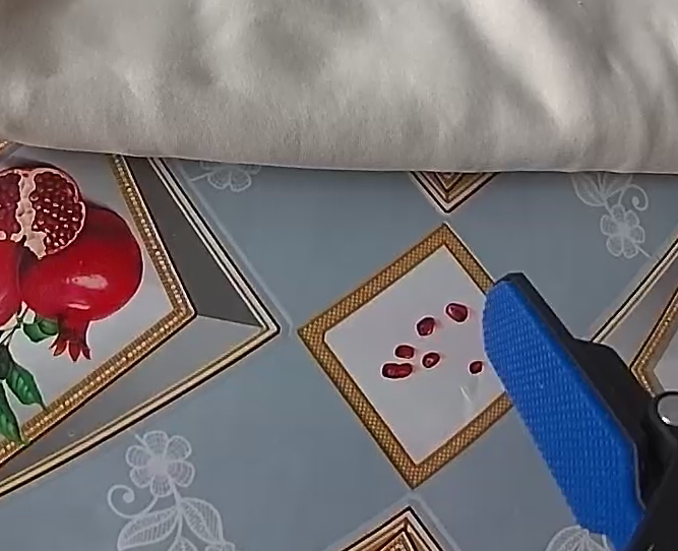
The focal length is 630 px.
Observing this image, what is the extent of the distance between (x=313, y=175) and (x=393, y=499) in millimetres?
124

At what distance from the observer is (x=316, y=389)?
214 mm

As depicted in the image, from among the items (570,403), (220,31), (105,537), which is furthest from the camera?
(220,31)

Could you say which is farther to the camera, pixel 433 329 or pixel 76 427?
pixel 433 329

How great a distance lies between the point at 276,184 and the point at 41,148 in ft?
0.316

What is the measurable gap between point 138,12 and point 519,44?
0.505 ft

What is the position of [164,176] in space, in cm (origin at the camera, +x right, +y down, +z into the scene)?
(-6.6, -3.7, 23.0)

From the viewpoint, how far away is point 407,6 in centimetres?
23.8

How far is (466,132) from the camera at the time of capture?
0.719 feet

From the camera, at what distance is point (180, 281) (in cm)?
21.9

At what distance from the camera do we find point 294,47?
224 millimetres

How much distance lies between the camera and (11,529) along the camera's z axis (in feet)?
0.618

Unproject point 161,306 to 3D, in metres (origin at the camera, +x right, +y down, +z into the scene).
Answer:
(-0.062, 0.012, 0.215)

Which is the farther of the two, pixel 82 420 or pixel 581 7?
pixel 581 7

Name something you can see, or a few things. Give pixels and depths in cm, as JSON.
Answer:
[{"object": "garment", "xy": [394, 5], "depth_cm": 23.8}]

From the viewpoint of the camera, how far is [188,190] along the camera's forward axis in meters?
0.229

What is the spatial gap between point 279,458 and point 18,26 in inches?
7.37

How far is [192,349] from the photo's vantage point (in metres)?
0.212
